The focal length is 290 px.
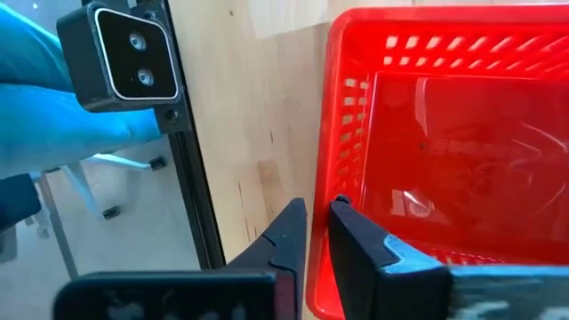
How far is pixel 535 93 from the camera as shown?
0.127 m

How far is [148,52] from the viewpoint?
152mm

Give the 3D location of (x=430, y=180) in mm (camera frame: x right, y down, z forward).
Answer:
(72, 10, 147)

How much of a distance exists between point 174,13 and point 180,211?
1107mm

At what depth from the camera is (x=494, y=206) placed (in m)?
0.140

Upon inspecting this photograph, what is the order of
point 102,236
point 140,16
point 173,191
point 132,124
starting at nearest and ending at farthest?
point 140,16
point 132,124
point 173,191
point 102,236

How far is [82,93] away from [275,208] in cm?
11.7

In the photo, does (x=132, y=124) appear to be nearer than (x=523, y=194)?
No

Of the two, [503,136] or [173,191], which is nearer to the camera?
[503,136]

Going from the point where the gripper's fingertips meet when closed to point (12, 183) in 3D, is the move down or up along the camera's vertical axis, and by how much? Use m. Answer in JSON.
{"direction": "down", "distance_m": 0.039}

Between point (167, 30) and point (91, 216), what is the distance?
4.798 feet

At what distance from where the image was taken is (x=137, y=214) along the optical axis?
123.8cm

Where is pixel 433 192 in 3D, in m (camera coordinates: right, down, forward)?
(0.073, 0.016, 0.147)

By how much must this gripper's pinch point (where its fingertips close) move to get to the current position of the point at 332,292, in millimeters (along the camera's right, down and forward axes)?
(6, 32, 1)

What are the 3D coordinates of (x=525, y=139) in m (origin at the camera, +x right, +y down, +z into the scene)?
(0.108, -0.010, 0.131)

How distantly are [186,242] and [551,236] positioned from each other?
1.230 m

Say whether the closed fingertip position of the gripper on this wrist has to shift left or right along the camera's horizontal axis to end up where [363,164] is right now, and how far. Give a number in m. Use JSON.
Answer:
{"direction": "right", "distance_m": 0.028}

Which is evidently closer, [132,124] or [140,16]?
[140,16]

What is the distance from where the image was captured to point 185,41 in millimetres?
174

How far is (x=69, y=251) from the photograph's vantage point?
1.406 m

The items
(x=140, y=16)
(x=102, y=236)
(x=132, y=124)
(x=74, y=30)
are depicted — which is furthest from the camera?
(x=102, y=236)

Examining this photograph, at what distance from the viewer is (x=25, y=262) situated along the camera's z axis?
4.961 feet

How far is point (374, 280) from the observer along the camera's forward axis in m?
0.062

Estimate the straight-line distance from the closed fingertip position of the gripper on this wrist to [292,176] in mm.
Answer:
65

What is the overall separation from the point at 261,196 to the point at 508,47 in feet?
0.454

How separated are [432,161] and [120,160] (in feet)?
3.936

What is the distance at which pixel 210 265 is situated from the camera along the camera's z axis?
207mm
